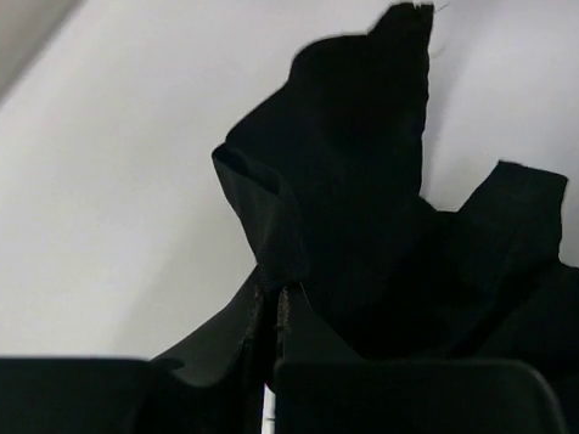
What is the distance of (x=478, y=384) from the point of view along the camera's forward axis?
0.033 metres

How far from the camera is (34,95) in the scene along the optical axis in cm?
59.8

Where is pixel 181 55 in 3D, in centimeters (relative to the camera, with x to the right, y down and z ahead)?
(-13.0, -19.6, 57.9)

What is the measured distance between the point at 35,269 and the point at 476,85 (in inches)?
19.94

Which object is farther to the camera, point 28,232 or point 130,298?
point 28,232

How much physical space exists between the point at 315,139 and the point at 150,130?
0.365 meters

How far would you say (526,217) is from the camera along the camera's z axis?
0.420 m

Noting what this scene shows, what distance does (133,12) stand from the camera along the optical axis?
61.8 centimetres

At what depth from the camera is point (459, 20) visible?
527mm

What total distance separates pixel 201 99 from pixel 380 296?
314 mm

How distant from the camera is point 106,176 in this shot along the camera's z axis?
0.537 metres

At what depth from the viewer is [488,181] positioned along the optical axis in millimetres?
456

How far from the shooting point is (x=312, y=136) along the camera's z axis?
0.759 ft

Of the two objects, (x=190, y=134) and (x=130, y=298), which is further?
(x=190, y=134)

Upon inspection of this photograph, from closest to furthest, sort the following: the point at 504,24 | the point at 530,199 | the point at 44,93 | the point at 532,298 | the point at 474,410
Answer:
1. the point at 474,410
2. the point at 532,298
3. the point at 530,199
4. the point at 504,24
5. the point at 44,93

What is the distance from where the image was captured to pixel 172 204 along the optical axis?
1.674 feet

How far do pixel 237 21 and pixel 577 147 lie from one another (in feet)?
1.320

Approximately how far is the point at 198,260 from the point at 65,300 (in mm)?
148

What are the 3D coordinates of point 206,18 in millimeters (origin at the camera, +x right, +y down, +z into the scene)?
(-103, -246, 592)

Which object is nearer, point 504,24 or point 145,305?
point 145,305

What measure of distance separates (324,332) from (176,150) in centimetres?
47.1

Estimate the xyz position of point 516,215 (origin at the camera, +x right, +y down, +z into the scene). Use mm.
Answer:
(201, -1, 420)

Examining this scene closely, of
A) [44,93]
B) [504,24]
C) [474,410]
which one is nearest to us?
[474,410]
